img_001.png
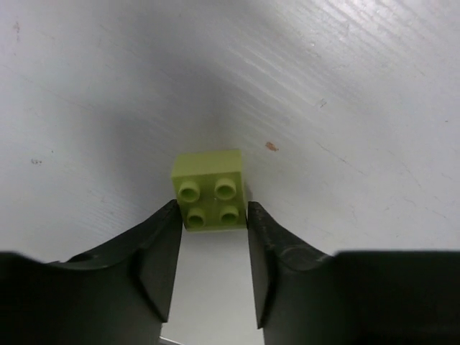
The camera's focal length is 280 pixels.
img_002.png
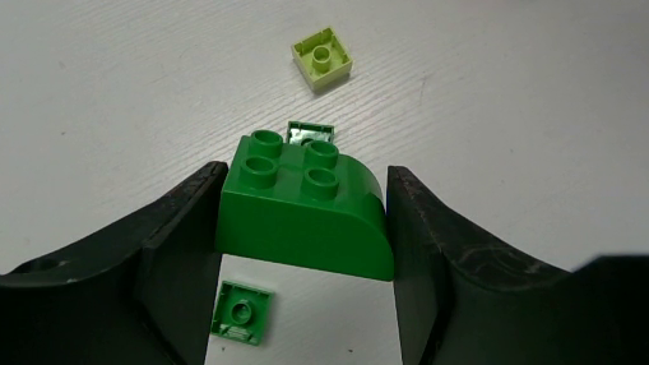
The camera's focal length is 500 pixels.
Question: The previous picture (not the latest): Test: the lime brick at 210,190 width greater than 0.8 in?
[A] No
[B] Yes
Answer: [B] Yes

